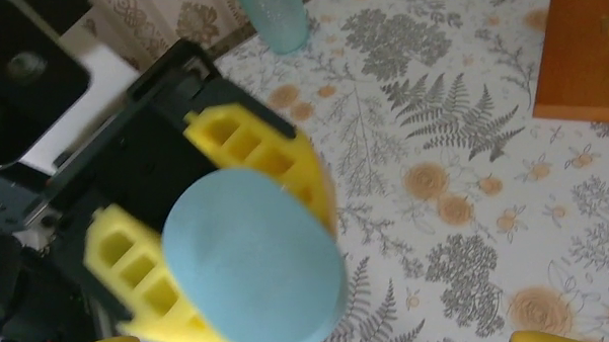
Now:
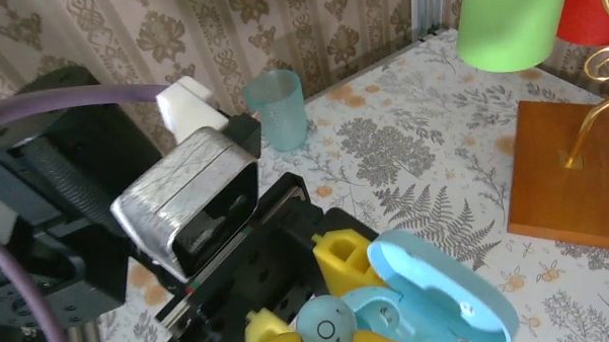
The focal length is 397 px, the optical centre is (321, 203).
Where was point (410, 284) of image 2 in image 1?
moved
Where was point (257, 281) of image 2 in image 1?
moved
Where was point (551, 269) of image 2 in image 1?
[584, 154]
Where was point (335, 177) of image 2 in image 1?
[339, 75]
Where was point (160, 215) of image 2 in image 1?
moved
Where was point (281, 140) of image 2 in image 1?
[278, 39]
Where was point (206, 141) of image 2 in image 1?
out of view
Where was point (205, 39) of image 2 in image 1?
out of view
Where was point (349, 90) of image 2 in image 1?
out of view
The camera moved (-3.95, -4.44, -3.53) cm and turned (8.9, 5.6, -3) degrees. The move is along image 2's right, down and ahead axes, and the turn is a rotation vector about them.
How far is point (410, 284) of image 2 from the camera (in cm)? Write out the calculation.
In image 1: it moved, so can't triangulate
Estimated depth: about 15.4 cm
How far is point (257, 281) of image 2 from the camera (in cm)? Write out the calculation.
In image 1: it moved, so can't triangulate
Estimated depth: about 19.2 cm
